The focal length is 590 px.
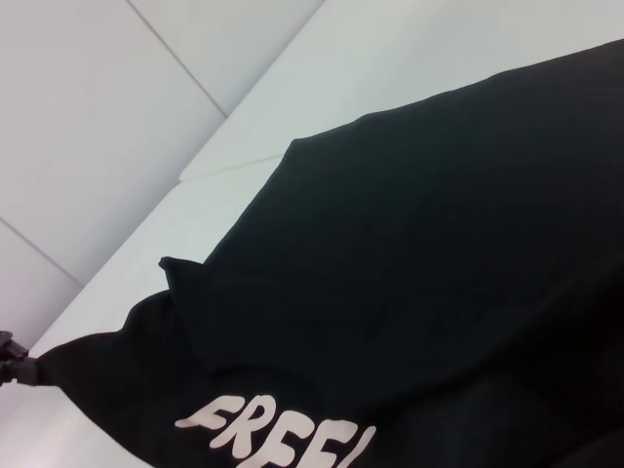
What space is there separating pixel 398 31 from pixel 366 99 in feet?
0.540

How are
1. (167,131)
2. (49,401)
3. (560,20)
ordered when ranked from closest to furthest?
(560,20), (49,401), (167,131)

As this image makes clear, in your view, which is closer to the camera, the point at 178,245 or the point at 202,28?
the point at 178,245

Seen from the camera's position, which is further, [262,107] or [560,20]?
[262,107]

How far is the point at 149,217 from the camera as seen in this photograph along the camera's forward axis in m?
0.930

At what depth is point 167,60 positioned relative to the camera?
1.019 m

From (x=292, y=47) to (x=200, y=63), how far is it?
7.38 inches

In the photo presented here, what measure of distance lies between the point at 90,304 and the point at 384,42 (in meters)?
0.540

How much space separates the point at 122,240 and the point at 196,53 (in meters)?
0.356

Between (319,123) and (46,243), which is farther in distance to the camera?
(46,243)

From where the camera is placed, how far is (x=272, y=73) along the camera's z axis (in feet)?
3.579

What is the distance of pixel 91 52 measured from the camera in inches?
36.96

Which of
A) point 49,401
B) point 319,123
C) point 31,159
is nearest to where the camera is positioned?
point 49,401

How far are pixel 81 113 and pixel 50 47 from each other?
104mm

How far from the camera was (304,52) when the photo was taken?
105.0cm

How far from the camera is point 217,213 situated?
2.475ft

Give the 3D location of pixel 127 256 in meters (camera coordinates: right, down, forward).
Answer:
(-0.276, 0.030, 0.860)

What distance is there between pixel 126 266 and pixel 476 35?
1.783ft

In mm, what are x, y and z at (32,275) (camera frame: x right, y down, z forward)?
(-434, 60, 908)

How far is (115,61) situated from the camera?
37.97 inches

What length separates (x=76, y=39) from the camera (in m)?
0.923

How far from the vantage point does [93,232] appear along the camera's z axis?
958 mm

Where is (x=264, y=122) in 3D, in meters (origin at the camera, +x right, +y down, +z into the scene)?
(-0.081, -0.175, 0.908)
